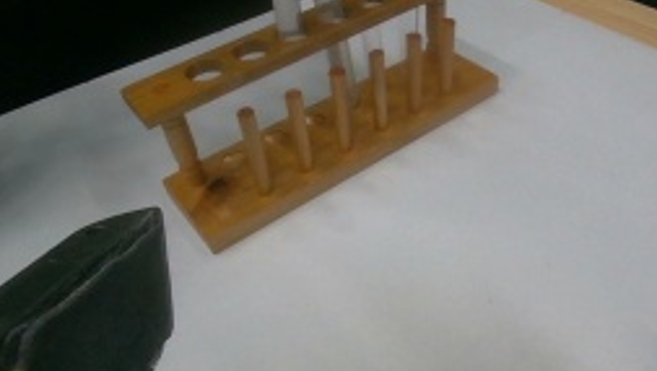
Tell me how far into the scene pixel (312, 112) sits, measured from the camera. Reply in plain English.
Close to 0.402 m.
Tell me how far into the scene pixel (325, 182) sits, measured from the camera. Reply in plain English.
Close to 0.359 m.
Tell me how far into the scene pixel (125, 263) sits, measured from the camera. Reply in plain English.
Close to 0.077 m.
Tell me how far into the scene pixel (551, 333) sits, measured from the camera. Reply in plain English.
Close to 0.268 m.
